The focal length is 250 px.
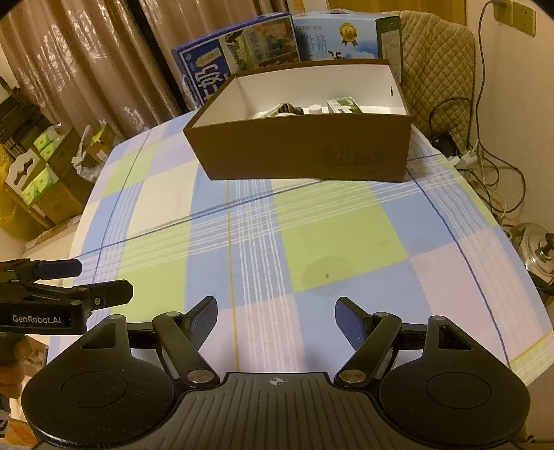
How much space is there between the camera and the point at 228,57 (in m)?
0.465

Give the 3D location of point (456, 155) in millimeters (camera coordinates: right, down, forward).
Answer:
(664, -312, 751)

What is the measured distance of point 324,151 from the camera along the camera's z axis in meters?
0.353

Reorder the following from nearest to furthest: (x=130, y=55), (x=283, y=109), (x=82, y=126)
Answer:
(x=283, y=109), (x=130, y=55), (x=82, y=126)

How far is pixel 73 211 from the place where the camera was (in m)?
1.062

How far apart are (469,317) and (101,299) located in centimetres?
35.4

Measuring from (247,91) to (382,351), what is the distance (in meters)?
0.612

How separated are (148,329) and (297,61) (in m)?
0.674

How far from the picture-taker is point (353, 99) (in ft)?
1.547

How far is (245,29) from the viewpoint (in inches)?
16.90

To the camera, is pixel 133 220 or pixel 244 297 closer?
pixel 244 297

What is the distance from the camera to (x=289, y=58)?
52.8 centimetres

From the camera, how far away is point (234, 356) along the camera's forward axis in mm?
272

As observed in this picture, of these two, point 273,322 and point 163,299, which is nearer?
point 273,322

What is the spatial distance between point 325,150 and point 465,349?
1.095 ft

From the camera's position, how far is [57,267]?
190 mm

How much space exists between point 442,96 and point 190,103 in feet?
4.672

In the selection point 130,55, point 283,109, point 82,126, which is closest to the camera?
point 283,109

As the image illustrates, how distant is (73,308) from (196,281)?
0.767 feet

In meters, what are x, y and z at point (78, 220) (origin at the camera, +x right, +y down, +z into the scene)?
(-1.030, -0.101, 1.059)

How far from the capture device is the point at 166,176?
0.521 metres

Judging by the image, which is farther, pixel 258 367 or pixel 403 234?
pixel 403 234

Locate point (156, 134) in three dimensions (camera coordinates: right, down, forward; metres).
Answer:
(-0.361, -0.317, 0.676)
